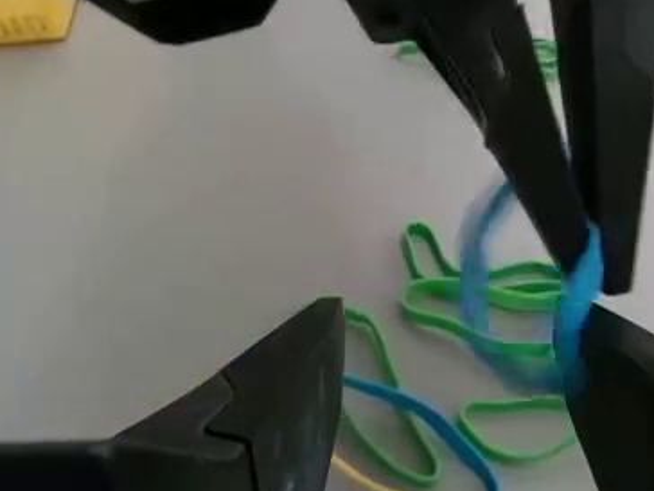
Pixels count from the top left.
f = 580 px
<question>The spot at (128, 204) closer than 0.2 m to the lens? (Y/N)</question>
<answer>N</answer>
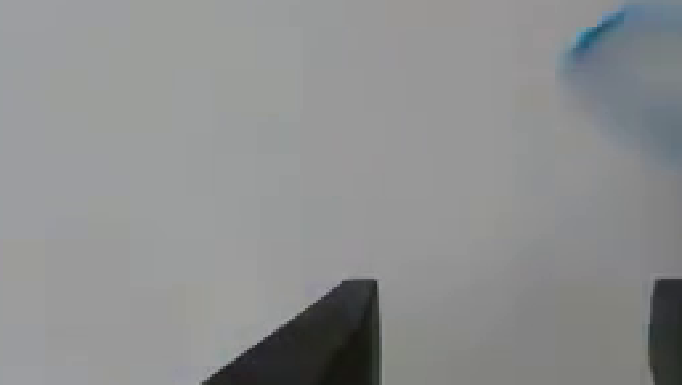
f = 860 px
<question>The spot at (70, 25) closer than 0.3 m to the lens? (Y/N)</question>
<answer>Y</answer>
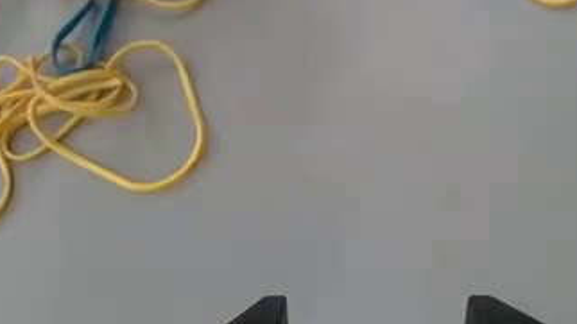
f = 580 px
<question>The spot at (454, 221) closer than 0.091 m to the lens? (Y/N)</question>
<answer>N</answer>
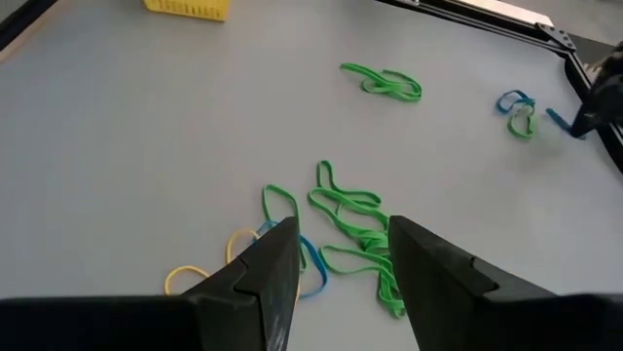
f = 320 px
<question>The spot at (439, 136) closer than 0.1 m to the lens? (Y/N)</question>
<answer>N</answer>
